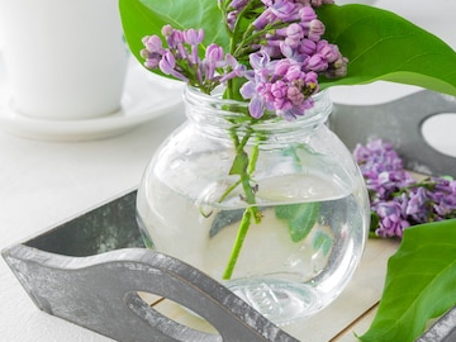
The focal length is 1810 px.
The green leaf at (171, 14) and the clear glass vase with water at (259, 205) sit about 11 centimeters from each other.
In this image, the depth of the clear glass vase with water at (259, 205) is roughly 81 centimeters.
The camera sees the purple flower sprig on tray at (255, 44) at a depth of 80 centimeters.
